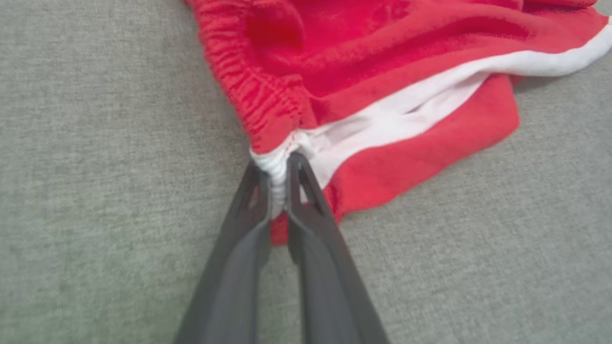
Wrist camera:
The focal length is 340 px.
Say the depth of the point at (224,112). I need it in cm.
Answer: 12 cm
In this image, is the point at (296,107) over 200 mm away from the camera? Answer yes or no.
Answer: no
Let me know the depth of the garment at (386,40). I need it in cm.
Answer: 13 cm
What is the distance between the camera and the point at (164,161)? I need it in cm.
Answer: 11 cm
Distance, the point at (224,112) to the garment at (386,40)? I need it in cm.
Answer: 7 cm
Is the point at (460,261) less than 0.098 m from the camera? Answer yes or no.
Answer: no
